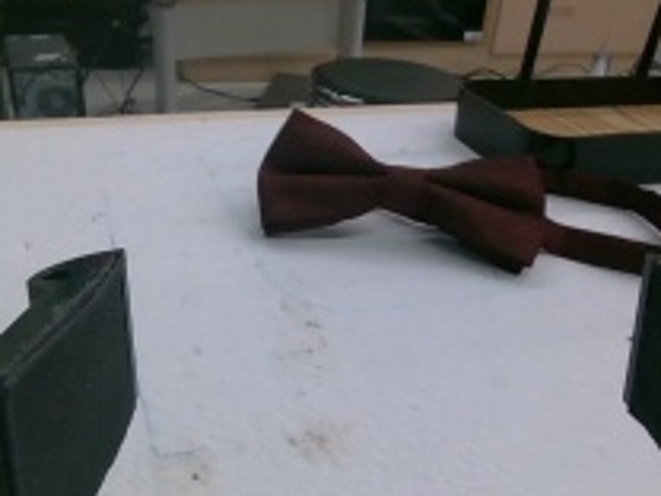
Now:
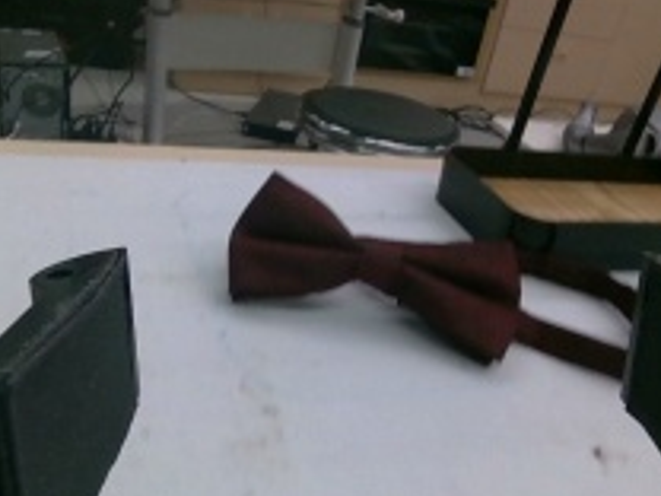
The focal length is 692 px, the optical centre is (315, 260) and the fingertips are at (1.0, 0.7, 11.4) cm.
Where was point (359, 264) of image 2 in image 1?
[385, 187]
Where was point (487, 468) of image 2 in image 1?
[525, 360]
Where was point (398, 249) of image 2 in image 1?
[422, 172]
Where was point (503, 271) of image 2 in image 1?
[526, 183]
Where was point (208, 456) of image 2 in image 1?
[258, 366]
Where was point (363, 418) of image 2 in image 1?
[402, 324]
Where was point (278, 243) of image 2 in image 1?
[304, 175]
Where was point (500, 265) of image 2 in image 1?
[523, 177]
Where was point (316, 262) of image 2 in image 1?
[343, 189]
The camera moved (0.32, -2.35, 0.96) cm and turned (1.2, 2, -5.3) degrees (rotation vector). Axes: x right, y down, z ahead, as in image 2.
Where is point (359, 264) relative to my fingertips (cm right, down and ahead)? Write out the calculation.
Match in image 1: (385, 187)
Lens distortion: small
Without the rotation = (385, 187) rotated by (-1.2, -2, 5.3) degrees = (366, 207)
Shift in y = 207 − 264 = -57 px
Pixels from centre = 207 − 260 = -53 px
Depth = (focal length × move down − pixels from centre × move ahead) ÷ shift = (692 × (-2.35) − (-53) × 0.96) ÷ (-57) = (-1626.2 − (-50.88)) ÷ (-57) = -1575.32 ÷ (-57) = 27.6 cm
Right of the camera = (x − centre x) × depth ÷ focal length = (359 − 315) × 27.6 ÷ 692 = 1.8 cm
Down from the camera = (y − centre y) × depth ÷ focal length = (264 − 260) × 27.6 ÷ 692 = 0.2 cm
From the fingertips = (right, down, depth) − fingertips = (1.8, 0.2, 27.6) − (1.0, 0.7, 11.4) = (0.8, -0.5, 16.2) cm
Would closing now pinch that exact spot? no
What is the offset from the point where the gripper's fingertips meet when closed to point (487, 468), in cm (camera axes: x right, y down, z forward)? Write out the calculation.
Match in image 1: (525, 360)
Lens distortion: small
Without the rotation = (525, 360) rotated by (-1.2, -2, 5.3) degrees = (489, 392)
Shift in y = 392 − 468 = -76 px
Pixels from centre = 392 − 260 = 132 px
Depth = (focal length × move down − pixels from centre × move ahead) ÷ shift = (692 × (-2.35) − 132 × 0.96) ÷ (-76) = (-1626.2 − 126.72) ÷ (-76) = -1752.92 ÷ (-76) = 23.1 cm
Right of the camera = (x − centre x) × depth ÷ focal length = (487 − 315) × 23.1 ÷ 692 = 5.7 cm
Down from the camera = (y − centre y) × depth ÷ focal length = (468 − 260) × 23.1 ÷ 692 = 6.9 cm
From the fingertips = (right, down, depth) − fingertips = (5.7, 6.9, 23.1) − (1.0, 0.7, 11.4) = (4.7, 6.2, 11.7) cm
Would closing now pinch that exact spot? no
